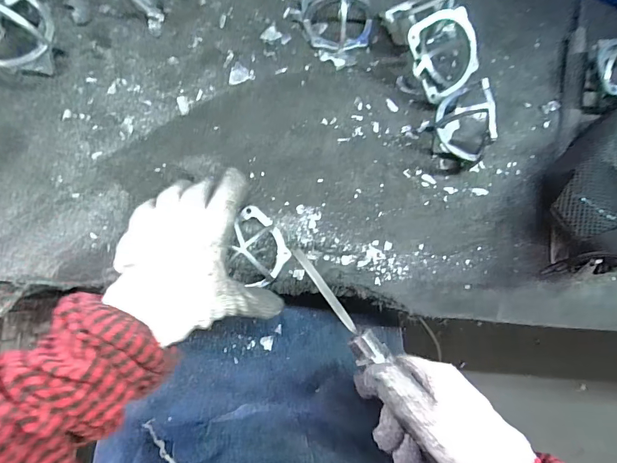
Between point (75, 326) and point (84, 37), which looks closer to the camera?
point (75, 326)

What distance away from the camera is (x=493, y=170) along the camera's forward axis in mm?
447

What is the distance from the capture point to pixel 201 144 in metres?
0.434

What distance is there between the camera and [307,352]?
0.468 m

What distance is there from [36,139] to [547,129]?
1.881 feet

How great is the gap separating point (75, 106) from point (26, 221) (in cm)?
13.1

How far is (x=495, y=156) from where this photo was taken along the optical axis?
44.8 centimetres

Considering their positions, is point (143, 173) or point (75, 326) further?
point (143, 173)

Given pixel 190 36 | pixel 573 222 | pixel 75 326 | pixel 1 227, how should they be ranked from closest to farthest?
pixel 75 326
pixel 573 222
pixel 1 227
pixel 190 36

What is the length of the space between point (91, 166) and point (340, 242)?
27.9 cm

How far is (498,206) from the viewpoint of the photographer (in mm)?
442

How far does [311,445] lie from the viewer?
375 mm

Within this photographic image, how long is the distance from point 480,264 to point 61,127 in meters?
0.478

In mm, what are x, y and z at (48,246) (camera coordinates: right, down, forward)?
(-268, 15, 410)

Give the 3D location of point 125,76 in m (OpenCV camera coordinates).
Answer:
(-0.202, -0.172, 0.437)

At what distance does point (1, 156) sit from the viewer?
41.6 cm

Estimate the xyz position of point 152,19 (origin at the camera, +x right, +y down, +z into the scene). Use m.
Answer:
(-0.180, -0.245, 0.456)

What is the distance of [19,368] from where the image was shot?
27.2 cm

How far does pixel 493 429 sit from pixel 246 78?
425mm

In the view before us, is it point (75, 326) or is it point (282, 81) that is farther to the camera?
point (282, 81)

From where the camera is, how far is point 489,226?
1.434ft

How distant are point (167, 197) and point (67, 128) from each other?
0.152 metres

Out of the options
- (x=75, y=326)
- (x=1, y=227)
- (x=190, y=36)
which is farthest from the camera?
(x=190, y=36)
